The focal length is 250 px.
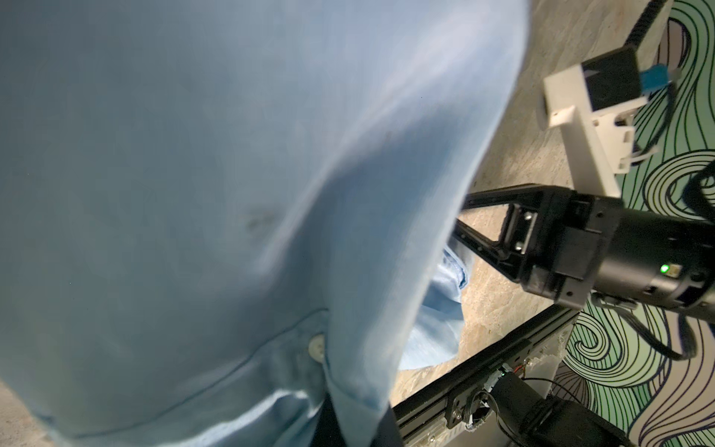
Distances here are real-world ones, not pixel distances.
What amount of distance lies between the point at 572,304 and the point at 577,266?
2.3cm

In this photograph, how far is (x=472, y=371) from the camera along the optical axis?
1.203 ft

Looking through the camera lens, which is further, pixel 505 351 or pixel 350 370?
pixel 505 351

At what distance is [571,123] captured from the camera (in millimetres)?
165

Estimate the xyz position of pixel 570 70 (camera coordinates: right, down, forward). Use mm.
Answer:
(138, -93, 159)

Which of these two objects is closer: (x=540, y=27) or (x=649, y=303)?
(x=649, y=303)

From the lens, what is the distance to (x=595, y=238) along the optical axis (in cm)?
13.7

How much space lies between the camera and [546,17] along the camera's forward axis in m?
0.23

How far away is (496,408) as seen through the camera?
37.5 cm

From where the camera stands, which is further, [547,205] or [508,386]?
[508,386]

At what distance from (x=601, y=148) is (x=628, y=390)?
67.1 cm

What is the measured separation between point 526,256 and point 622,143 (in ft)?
0.28

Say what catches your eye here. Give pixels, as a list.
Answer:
- pale button [317, 346]
- hanging fabric [232, 194]

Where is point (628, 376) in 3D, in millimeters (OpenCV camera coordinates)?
(572, 289, 518)

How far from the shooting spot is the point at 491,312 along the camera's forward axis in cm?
34.7

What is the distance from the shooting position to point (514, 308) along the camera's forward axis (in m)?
0.38

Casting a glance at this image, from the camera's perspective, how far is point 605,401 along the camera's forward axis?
0.55 meters

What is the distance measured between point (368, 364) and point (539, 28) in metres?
0.30
